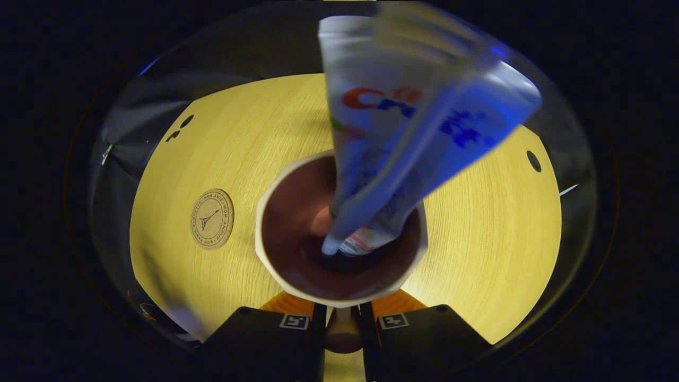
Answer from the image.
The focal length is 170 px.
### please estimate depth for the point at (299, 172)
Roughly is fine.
~3 inches.

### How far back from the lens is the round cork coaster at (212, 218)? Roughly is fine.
~7 inches.

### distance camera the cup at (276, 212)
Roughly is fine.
~3 inches.

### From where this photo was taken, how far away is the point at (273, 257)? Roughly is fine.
~3 inches.

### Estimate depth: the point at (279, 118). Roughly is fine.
~9 inches.

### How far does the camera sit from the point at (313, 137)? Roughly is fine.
~8 inches.

